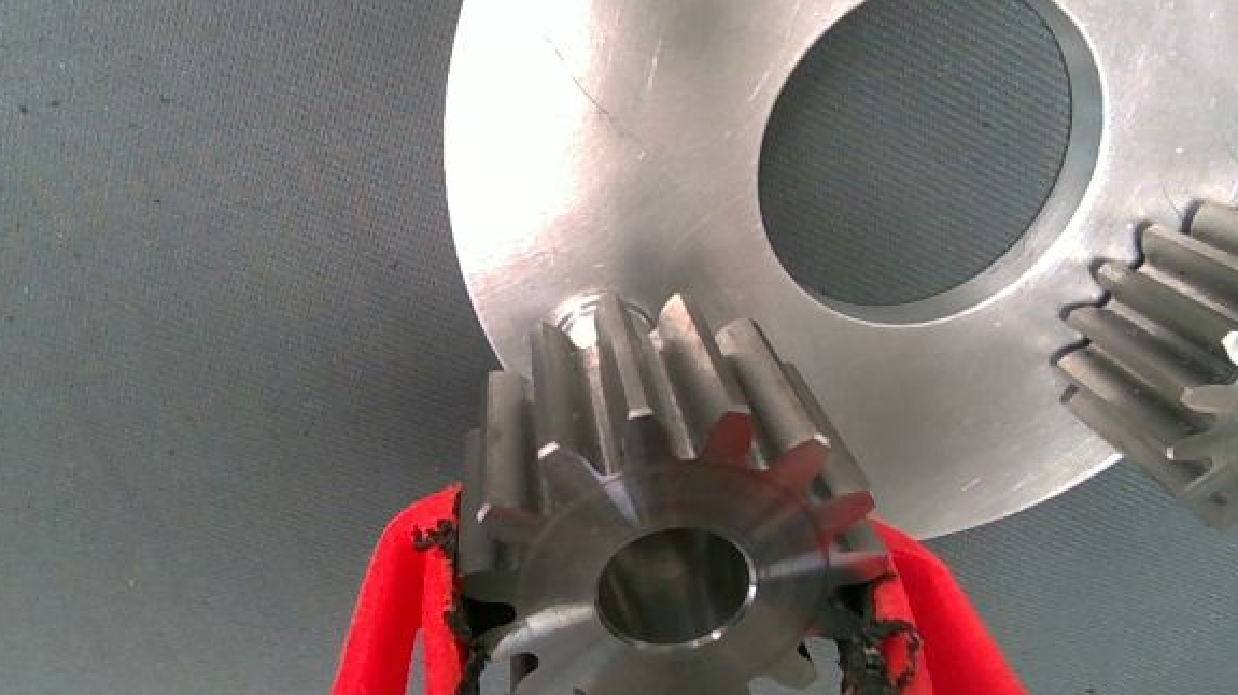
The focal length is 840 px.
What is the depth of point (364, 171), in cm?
12.4
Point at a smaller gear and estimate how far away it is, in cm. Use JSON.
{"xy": [664, 517], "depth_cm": 7.7}
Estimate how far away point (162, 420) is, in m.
0.14
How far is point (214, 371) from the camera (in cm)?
13.5
